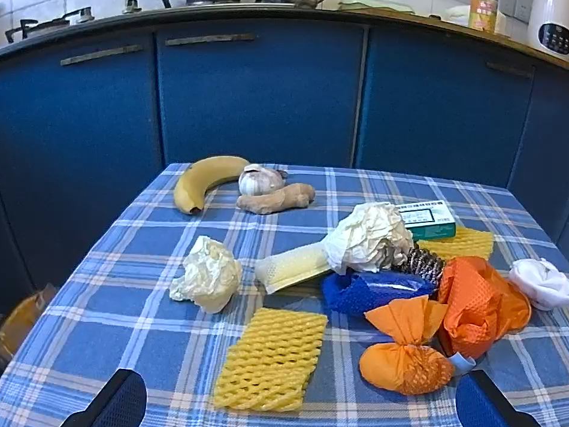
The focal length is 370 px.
Pulled directly away from the camera, would the white tissue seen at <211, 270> lead the way ahead of the banana?
no
If a grasp were aimed at the exact centre of this view, on which side of the orange bag seen at <403, 365> would the gripper close, left or right?
left
To push the orange bag seen at <403, 365> off the farther of the photo's left and right edges, which side of it do I poke, left or right?
right
